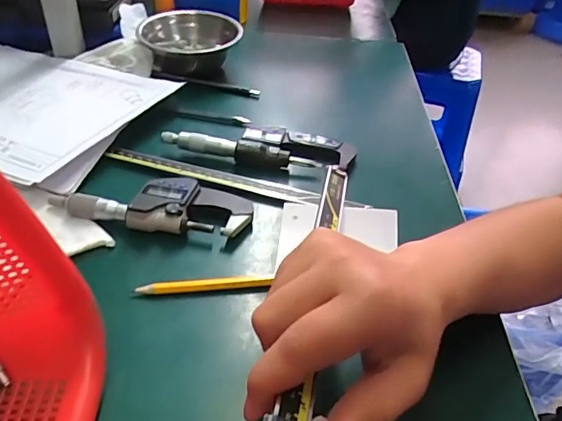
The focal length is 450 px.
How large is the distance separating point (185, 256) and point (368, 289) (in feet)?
0.62

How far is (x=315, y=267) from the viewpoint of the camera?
0.20 m

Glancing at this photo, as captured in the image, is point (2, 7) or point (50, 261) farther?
point (2, 7)

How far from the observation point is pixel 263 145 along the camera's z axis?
16.52 inches

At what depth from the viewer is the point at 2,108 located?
0.44 m

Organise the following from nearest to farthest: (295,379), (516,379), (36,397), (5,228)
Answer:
(295,379)
(5,228)
(36,397)
(516,379)

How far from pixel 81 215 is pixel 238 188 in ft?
0.43

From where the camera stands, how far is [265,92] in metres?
0.77

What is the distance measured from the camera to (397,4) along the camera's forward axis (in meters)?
1.07

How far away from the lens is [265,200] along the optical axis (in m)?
0.40

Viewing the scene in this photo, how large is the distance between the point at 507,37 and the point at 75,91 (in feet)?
7.07

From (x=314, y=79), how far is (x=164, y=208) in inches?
19.83

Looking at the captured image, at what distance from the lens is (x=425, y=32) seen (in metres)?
1.12

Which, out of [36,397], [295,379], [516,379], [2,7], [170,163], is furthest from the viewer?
[2,7]

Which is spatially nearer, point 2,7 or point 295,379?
point 295,379

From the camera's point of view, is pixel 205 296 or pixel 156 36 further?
pixel 156 36

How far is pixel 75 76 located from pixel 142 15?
0.498 ft

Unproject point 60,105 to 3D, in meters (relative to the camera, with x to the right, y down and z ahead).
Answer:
(-0.226, -0.108, 0.454)

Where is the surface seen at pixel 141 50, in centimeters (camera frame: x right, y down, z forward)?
(-16.0, -18.4, 51.2)

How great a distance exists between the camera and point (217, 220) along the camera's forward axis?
36.8 centimetres

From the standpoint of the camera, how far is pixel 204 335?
30.0 cm

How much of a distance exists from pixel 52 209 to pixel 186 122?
6.84 inches

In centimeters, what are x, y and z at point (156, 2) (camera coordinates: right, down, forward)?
(-18.3, -30.6, 65.9)
